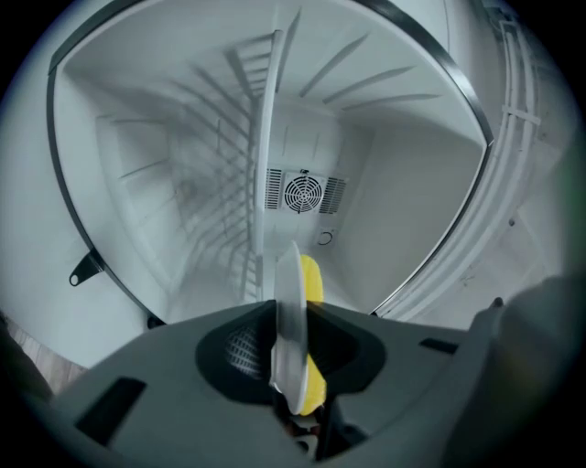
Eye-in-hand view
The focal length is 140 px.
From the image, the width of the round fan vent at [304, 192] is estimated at 8.1 centimetres.
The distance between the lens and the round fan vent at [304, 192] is 27.5 centimetres.
